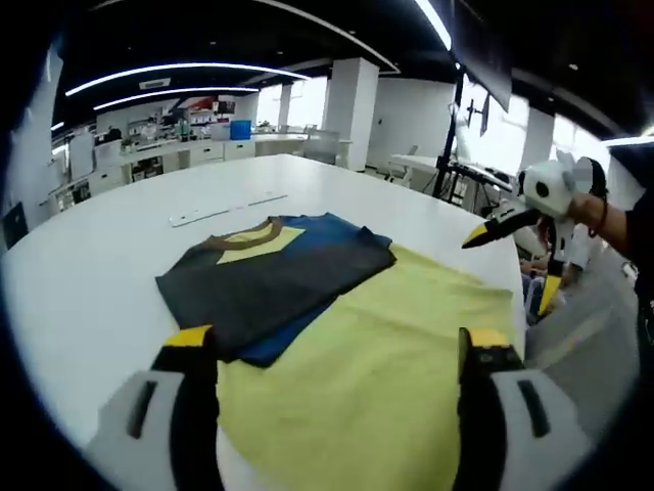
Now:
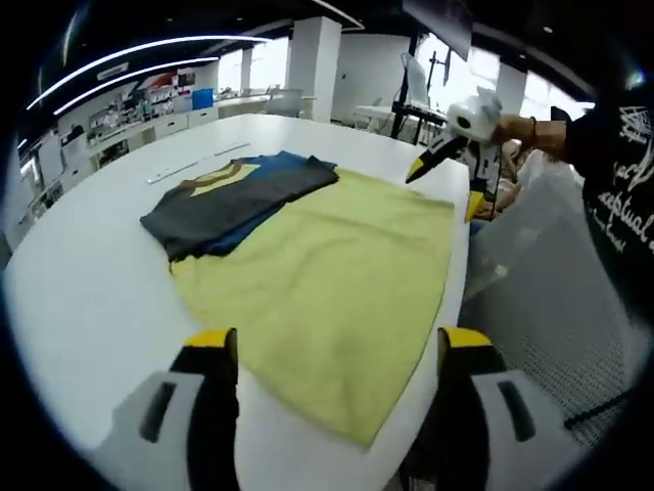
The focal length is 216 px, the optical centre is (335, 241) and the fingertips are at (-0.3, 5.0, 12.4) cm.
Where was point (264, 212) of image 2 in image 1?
[311, 308]
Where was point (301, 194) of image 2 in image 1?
[355, 284]
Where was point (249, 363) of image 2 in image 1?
out of view
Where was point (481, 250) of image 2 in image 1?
[539, 350]
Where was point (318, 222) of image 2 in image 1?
[377, 328]
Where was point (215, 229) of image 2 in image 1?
[250, 325]
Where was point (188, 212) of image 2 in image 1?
[216, 288]
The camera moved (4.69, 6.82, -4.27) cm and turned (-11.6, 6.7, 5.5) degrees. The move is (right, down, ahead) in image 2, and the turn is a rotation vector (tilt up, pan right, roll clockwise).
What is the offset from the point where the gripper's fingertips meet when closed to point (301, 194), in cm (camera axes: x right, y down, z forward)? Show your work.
In image 1: (355, 284)
Lens distortion: small
With the camera's turn undone = (355, 284) rotated by (11.6, -6.7, -5.5) degrees = (331, 239)
Shift in y = 239 − 194 = 45 px
Pixels from centre = 239 − 241 = -2 px
Depth = (focal length × move down − pixels from centre × move ahead) ÷ shift = (216 × 6.82 − (-2) × (-4.27)) ÷ 45 = (1473.12 − 8.54) ÷ 45 = 1464.58 ÷ 45 = 32.5 cm
Right of the camera ≈ -5.1 cm
Down from the camera ≈ -7.2 cm
From the fingertips = (right, down, depth) − fingertips = (-5.1, -7.2, 32.5) − (-0.3, 5.0, 12.4) = (-4.8, -12.2, 20.1) cm
Between the fingers? no
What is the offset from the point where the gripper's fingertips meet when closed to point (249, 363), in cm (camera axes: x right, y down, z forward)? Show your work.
In image 1: out of view, so can't triangulate
Depth ≈ 13.3 cm
Right of the camera ≈ -6.4 cm
Down from the camera ≈ 9.1 cm
From the fingertips = (right, down, depth) − fingertips = (-6.4, 9.1, 13.3) − (-0.3, 5.0, 12.4) = (-6.1, 4.1, 0.9) cm
Between the fingers? no
